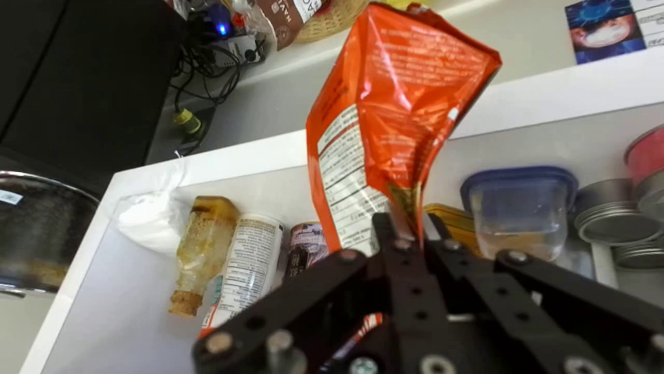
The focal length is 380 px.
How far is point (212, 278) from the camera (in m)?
0.39
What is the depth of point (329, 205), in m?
0.18
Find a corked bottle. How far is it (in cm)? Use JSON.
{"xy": [208, 243], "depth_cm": 37.7}
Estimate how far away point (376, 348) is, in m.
0.09
